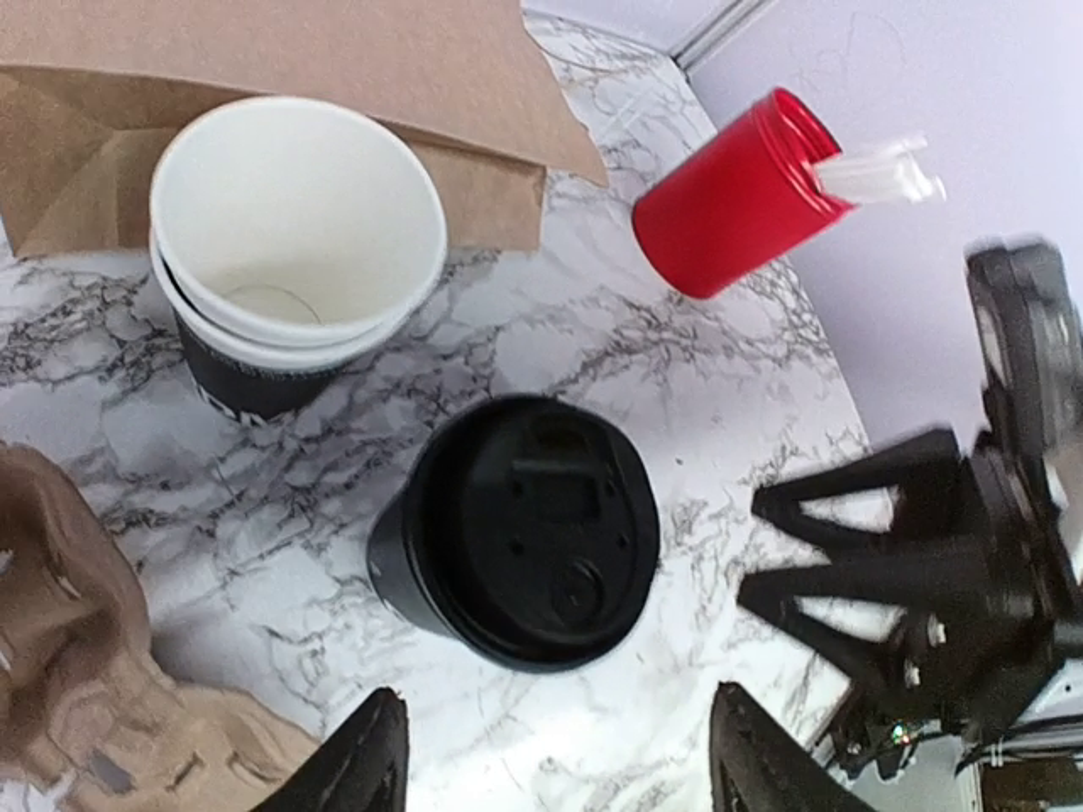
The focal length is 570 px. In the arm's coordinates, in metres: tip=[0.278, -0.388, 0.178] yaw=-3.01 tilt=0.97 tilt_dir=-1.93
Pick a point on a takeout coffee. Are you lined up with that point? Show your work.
Takeout coffee: at (516, 533)
Going straight down, the gripper lands at: (343, 662)
Error right in the picture ≈ 0.020 m
Error up in the picture ≈ 0.043 m
Picture right, in the arm's axes = (cos(yaw), sin(yaw)) = (cos(-3.01), sin(-3.01)) = (-0.991, -0.131)
Picture up, in the arm's axes = (-sin(yaw), cos(yaw)) = (0.131, -0.991)
Move = error right × picture right + error up × picture up = 0.020 × (-0.991, -0.131) + 0.043 × (0.131, -0.991) = (-0.014, -0.045) m
Target = tip + move = (0.278, -0.388) + (-0.014, -0.045) = (0.264, -0.433) m
Distance to move = √((-0.014)² + (-0.045)²) = 0.047 m
Lined up (within 0.02 m)? 0.047 ≥ 0.02, so no
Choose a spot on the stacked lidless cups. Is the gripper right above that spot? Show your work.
Stacked lidless cups: at (296, 235)
Going straight down, the gripper lands at: (343, 662)
Error right in the picture ≈ -0.053 m
Error up in the picture ≈ 0.160 m
Picture right, in the arm's axes = (cos(yaw), sin(yaw)) = (cos(-3.01), sin(-3.01)) = (-0.991, -0.131)
Picture up, in the arm's axes = (-sin(yaw), cos(yaw)) = (0.131, -0.991)
Move = error right × picture right + error up × picture up = -0.053 × (-0.991, -0.131) + 0.160 × (0.131, -0.991) = (0.073, -0.152) m
Target = tip + move = (0.278, -0.388) + (0.073, -0.152) = (0.351, -0.540) m
Distance to move = √(0.073² + (-0.152)²) = 0.169 m
Lined up (within 0.02 m)? 0.169 ≥ 0.02, so no
